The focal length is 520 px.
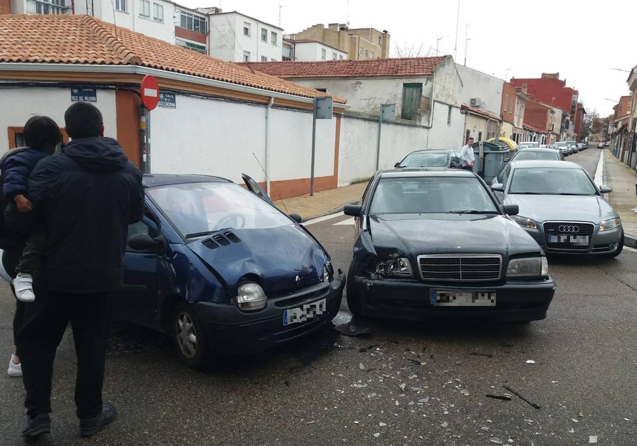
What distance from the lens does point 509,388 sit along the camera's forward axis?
376cm

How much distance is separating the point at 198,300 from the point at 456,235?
8.08 feet

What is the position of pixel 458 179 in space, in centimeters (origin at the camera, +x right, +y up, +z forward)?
(170, 53, 638)

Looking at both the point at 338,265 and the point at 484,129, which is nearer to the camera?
the point at 338,265

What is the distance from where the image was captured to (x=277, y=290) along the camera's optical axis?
157 inches

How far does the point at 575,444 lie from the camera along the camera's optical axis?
305 cm

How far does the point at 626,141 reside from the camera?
41250mm

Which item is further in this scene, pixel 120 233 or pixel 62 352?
pixel 62 352

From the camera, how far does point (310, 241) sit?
4781 millimetres

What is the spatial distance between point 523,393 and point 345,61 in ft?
93.3

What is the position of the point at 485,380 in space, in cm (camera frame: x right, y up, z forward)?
(124, -117, 389)

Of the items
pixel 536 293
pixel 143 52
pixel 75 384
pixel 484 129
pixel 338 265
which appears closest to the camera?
pixel 75 384

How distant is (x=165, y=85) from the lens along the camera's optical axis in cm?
1135

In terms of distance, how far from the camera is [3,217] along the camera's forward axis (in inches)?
125

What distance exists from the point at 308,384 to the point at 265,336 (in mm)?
465

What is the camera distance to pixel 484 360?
4.26 m

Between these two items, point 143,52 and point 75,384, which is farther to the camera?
point 143,52

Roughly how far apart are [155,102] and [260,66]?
23367 millimetres

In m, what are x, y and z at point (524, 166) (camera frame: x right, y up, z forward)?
(3.80, 1.05, 9.70)

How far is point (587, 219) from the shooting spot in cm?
770

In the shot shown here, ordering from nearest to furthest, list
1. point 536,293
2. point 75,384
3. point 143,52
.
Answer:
point 75,384
point 536,293
point 143,52

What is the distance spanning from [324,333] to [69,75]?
28.5 feet

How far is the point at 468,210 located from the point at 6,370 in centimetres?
464
